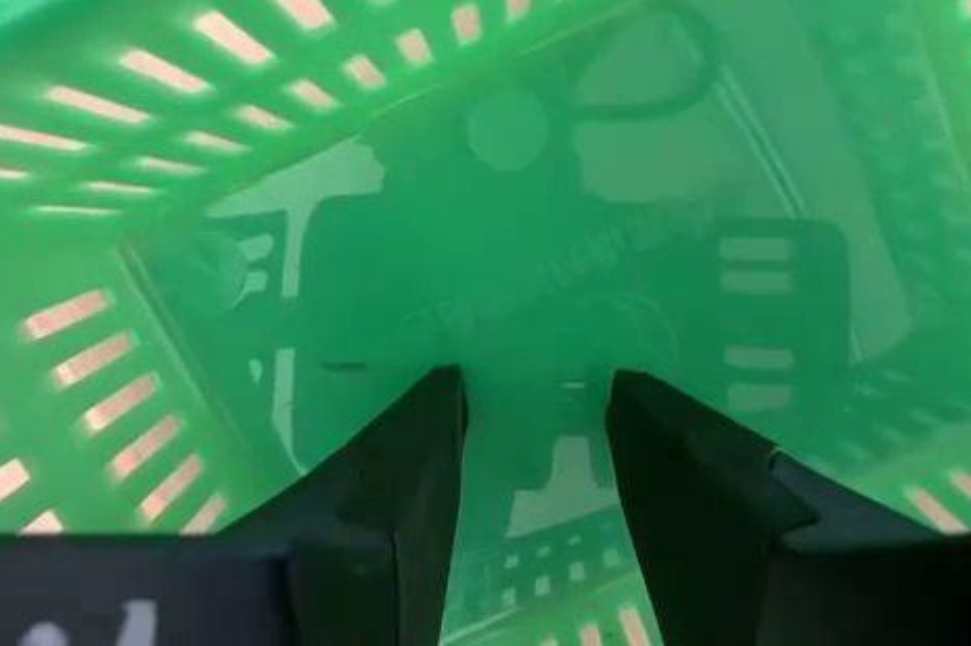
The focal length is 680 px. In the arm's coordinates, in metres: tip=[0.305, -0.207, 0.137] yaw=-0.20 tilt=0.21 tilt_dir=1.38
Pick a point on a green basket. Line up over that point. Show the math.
Green basket: at (289, 153)
Spot straight below the gripper: (539, 379)
Offset right in the image ≈ -0.040 m
Offset up in the image ≈ 0.037 m
Image right, in the arm's axes = (cos(yaw), sin(yaw)) = (cos(-0.20), sin(-0.20)) = (0.980, -0.199)
Image up, in the arm's axes = (-sin(yaw), cos(yaw)) = (0.199, 0.980)
Move = offset right × image right + offset up × image up = -0.040 × (0.980, -0.199) + 0.037 × (0.199, 0.980) = (-0.032, 0.044) m
Goal = tip + move = (0.305, -0.207) + (-0.032, 0.044) = (0.273, -0.163) m
Distance to move = √((-0.032)² + 0.044²) = 0.054 m
Already lined up (within 0.02 m)? 0.054 ≥ 0.02, so no
